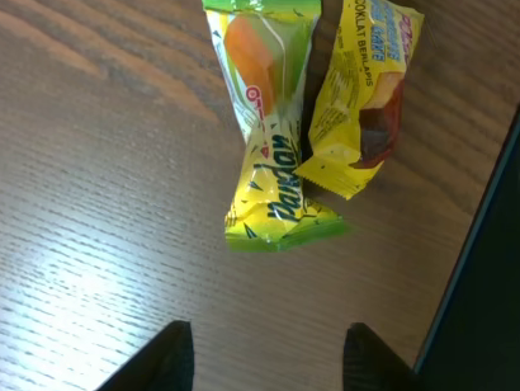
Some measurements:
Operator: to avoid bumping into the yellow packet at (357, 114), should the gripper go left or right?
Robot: left
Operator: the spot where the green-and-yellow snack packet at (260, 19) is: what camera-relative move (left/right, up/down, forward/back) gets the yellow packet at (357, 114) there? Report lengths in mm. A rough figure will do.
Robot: 45 mm left; 44 mm up; 1 mm back
